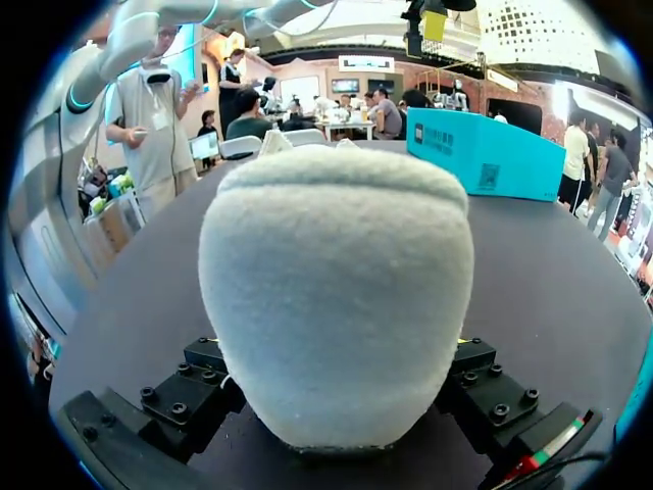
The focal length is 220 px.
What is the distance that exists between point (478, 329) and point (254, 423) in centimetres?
15.9

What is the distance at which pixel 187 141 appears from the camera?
81.8 centimetres

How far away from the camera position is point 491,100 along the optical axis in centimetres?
390.6

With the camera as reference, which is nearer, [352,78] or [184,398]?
[184,398]

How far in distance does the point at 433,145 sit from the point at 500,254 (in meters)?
0.333

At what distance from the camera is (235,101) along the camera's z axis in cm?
132.6

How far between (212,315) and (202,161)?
9.901 feet

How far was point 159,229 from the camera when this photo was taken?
28.9 cm

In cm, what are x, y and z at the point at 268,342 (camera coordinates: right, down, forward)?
(-1.6, 2.1, 4.4)

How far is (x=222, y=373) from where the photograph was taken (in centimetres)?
6.2

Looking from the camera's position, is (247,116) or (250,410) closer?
(250,410)

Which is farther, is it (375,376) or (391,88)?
(391,88)

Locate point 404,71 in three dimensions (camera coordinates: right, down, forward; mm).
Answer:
(1859, -5226, 4443)

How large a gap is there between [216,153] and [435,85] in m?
6.143

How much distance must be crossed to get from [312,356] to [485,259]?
209 millimetres

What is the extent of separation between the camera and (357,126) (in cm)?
223.1

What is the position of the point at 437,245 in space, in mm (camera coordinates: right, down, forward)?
(20, -1, 42)

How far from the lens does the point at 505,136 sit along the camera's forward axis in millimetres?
239

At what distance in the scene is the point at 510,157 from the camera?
262 mm

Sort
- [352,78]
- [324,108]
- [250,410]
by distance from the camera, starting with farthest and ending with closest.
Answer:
[352,78], [324,108], [250,410]

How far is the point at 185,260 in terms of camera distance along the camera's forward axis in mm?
209

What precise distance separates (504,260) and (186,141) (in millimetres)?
1307

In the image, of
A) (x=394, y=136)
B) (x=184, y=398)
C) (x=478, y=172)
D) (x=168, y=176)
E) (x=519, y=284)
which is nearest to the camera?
(x=184, y=398)
